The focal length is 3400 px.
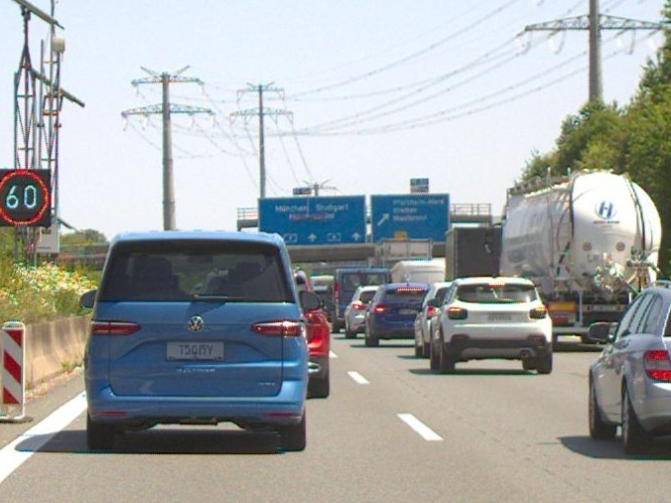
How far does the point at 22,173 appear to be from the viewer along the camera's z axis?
6486cm

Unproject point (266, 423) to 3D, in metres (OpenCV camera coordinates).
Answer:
(-0.59, 1.46, 29.08)

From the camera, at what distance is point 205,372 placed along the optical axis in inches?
1109

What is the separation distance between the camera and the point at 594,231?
7147 centimetres

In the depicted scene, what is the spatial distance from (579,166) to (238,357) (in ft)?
144

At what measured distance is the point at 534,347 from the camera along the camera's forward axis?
5332 centimetres

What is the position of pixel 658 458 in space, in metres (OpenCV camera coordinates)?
(2.61, 1.67, 27.61)

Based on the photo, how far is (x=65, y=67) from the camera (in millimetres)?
70507

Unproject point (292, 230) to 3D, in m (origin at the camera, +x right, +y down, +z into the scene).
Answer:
(-0.36, -0.18, 28.74)

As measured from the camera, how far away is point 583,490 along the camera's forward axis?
23.8 meters

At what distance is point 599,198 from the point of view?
71.5 metres

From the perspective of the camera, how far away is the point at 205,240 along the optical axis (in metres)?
28.2

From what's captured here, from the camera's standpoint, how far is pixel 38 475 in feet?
82.9
